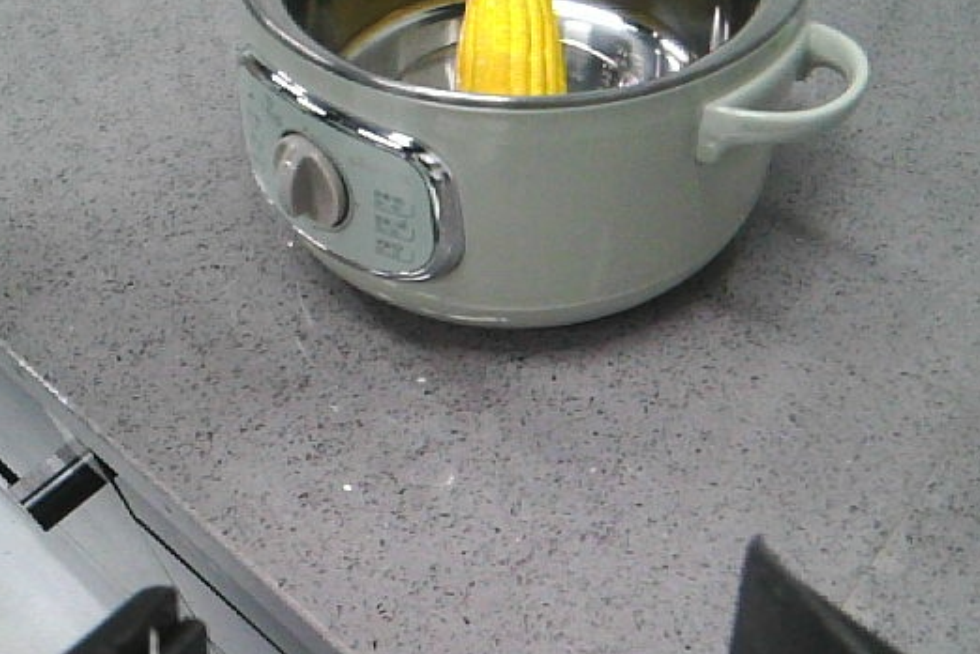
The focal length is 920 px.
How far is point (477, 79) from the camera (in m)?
0.397
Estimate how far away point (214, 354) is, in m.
0.426
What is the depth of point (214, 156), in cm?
51.1
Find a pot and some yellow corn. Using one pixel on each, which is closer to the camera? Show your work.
Pot: pixel (545, 230), depth ≈ 35.5 cm
Yellow corn: pixel (511, 31), depth ≈ 40.9 cm
Depths: 35.5 < 40.9
Closer to the camera: pot
